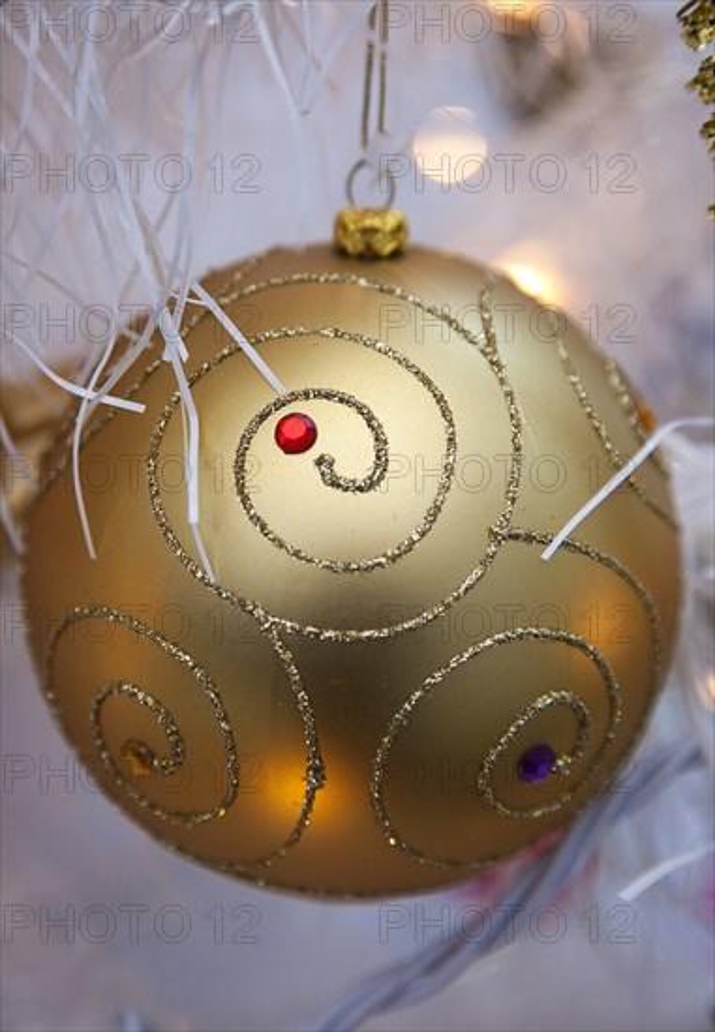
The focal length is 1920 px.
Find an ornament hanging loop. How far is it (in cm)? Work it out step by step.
Position in the image: (370, 224)
Edges: (357, 162), (378, 258)
Span in pixels = √((378 - 357)² + (258 - 162)²) = 98 px
Physical span ≈ 1.3 cm
Distance = focal length × physical span / span in pixels = 1920 × 1.3 / 98 = 25.5 cm
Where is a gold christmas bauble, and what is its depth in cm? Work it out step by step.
Position in the image: (359, 578)
Edges: (145, 826), (578, 331)
Span in pixels = √((578 - 145)² + (826 - 331)²) = 658 px
Physical span ≈ 7.8 cm
Distance = focal length × physical span / span in pixels = 1920 × 7.8 / 658 = 22.8 cm
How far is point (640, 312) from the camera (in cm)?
32.3
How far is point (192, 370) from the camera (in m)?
0.23
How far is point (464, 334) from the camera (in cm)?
23.4
